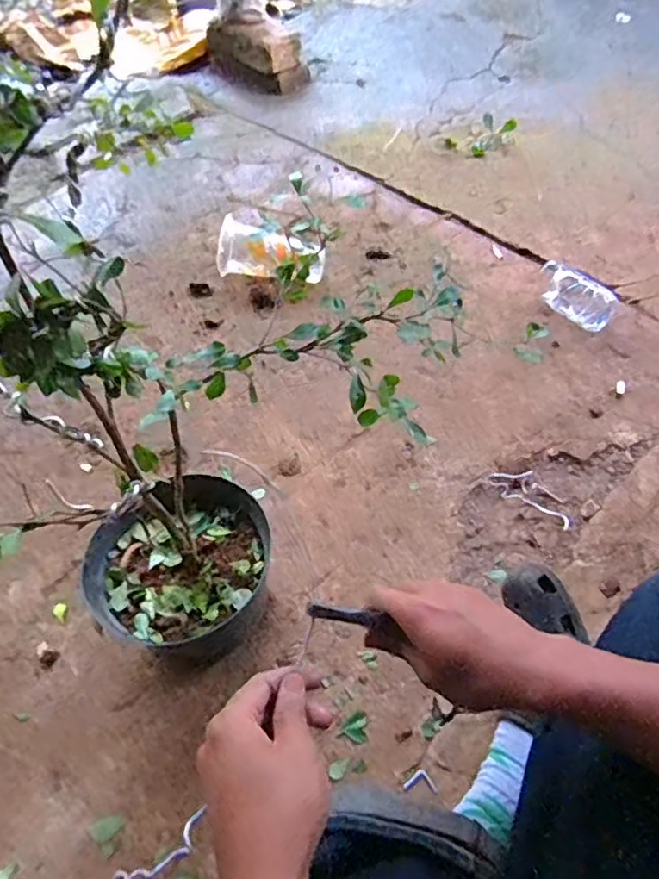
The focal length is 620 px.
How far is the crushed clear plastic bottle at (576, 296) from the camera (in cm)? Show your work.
Edges: (543, 269), (615, 314)
Actual size ~ 13.0 cm
Size in the image = sqrt((615 - 543)**2 + (314 - 269)**2) = 85 px
Depth = focal length * actual size / size in the image = 620 * 13.0 / 85 = 94.8 cm
